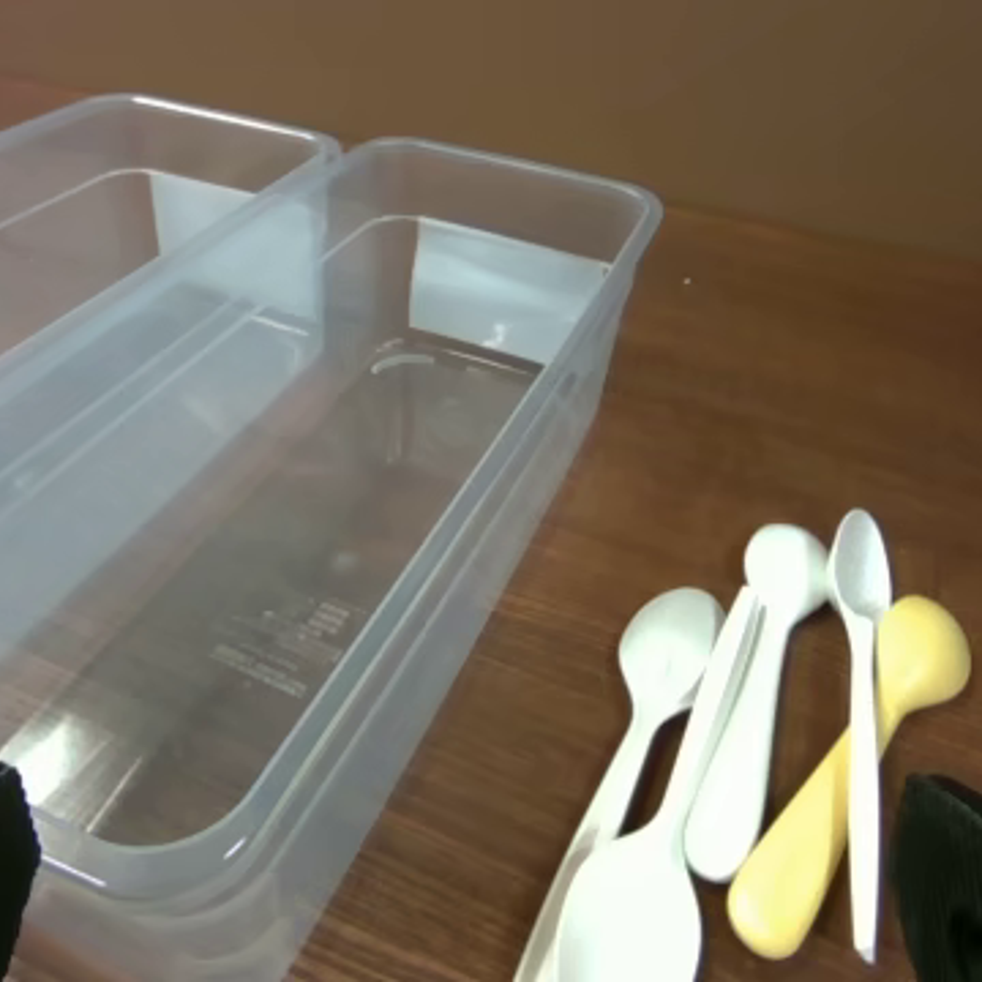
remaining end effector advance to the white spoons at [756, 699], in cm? 15 cm
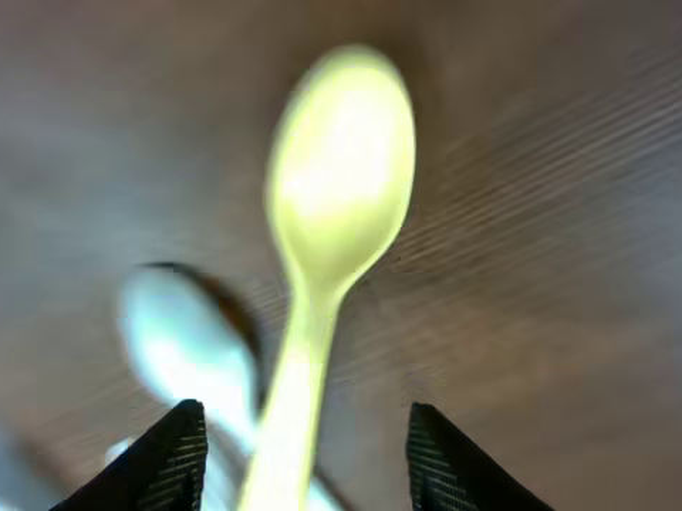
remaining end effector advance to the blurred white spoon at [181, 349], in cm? 5 cm
